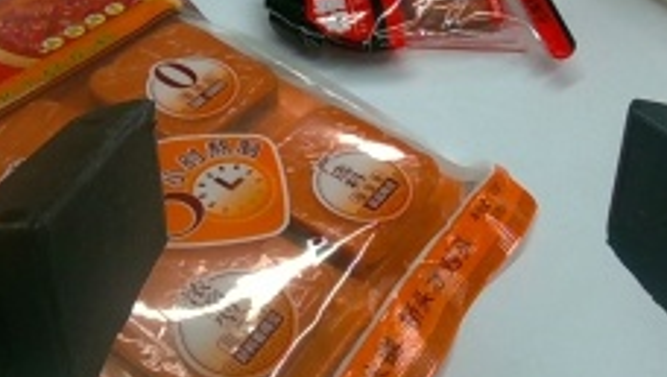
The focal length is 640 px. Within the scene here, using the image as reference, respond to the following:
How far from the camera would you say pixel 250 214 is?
210 millimetres

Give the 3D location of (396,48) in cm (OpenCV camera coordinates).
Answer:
(3.0, -6.6, 29.7)

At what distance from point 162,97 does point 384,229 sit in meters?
0.10

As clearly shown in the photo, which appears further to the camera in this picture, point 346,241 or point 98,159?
point 346,241

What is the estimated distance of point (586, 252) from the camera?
0.25 meters

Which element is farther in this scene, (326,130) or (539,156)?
(539,156)

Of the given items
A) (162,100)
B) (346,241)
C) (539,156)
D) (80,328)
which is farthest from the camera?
(539,156)

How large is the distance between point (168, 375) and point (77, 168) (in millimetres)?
111

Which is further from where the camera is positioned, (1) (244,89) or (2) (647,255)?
(1) (244,89)

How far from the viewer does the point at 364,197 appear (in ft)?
0.73

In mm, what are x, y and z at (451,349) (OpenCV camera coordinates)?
(40, 54, 213)

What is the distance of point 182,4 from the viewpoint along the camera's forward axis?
0.988 feet

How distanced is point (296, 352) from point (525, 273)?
9.7 cm

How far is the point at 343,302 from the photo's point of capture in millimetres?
203

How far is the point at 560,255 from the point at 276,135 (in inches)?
4.65

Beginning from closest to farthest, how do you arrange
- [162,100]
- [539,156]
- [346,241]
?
1. [346,241]
2. [162,100]
3. [539,156]

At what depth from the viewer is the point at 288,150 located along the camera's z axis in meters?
0.23

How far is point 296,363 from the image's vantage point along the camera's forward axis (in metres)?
0.19

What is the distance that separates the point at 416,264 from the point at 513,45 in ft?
0.51

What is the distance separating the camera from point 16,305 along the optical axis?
0.232ft

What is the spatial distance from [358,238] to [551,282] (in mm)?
79

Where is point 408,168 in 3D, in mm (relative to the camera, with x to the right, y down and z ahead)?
(28, -8, 234)

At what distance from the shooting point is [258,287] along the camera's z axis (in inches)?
7.61
